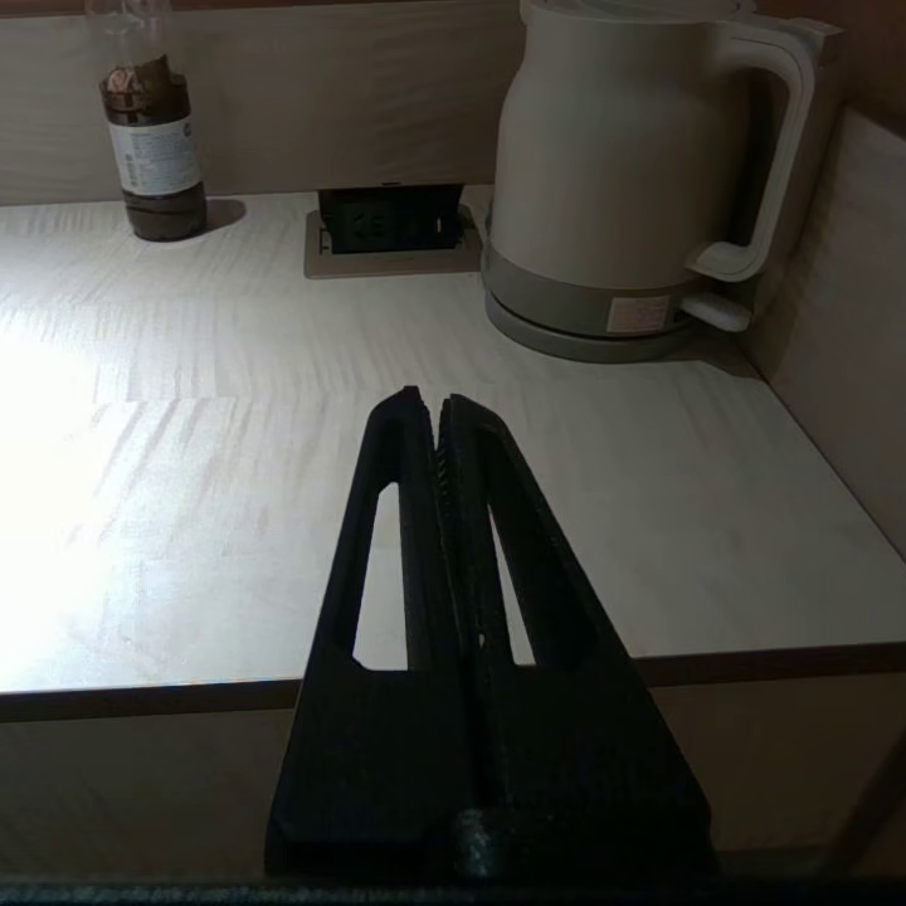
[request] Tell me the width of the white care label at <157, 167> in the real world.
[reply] It's about 2.3 in across.
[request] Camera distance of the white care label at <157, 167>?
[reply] Estimated at 24.3 in.
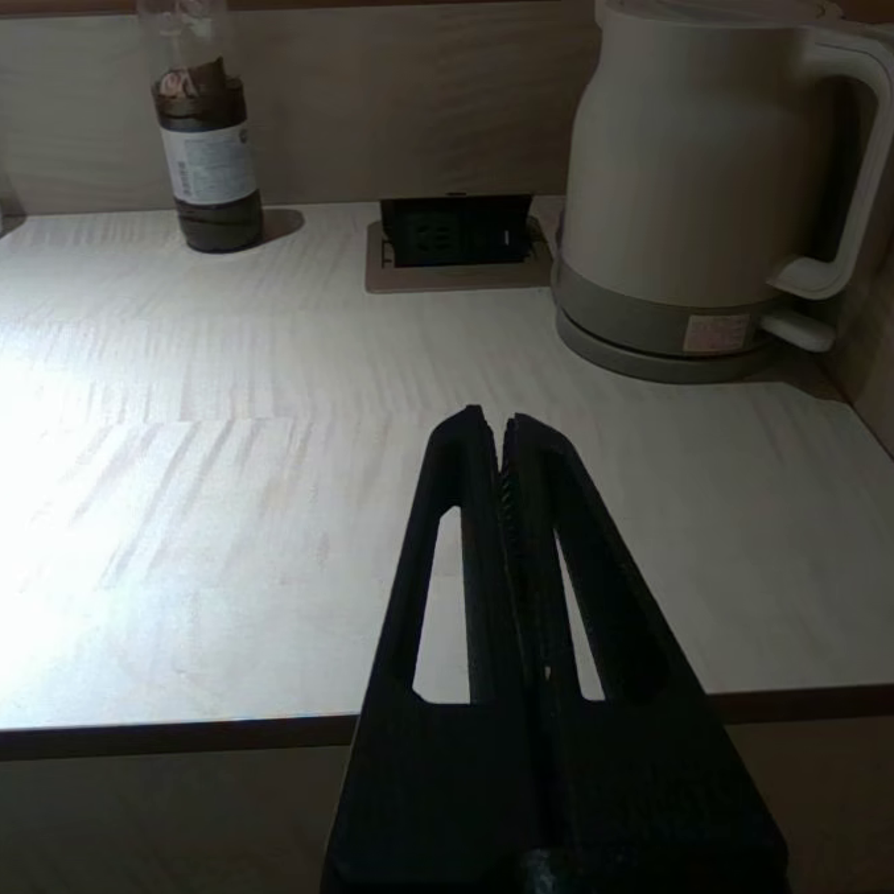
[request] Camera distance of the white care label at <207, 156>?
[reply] Estimated at 24.0 in.
